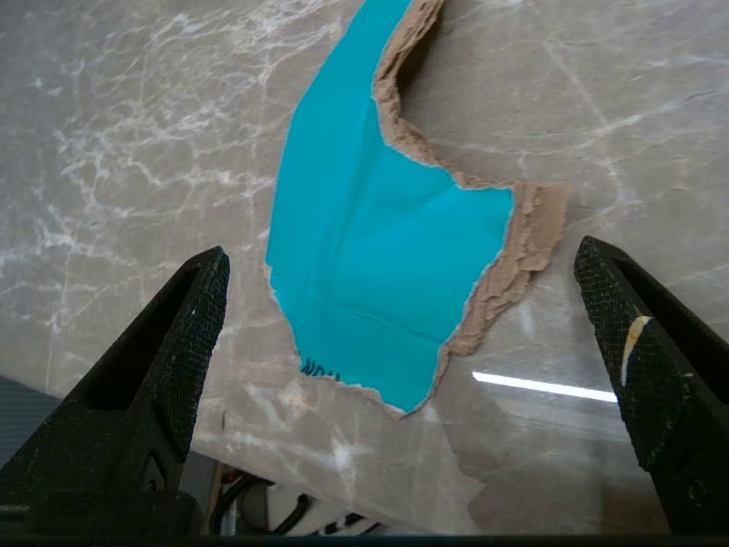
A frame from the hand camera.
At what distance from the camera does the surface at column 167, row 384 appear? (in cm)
8.1

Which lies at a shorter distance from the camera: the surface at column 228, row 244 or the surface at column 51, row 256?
surface at column 228, row 244

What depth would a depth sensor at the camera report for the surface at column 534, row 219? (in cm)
12.9

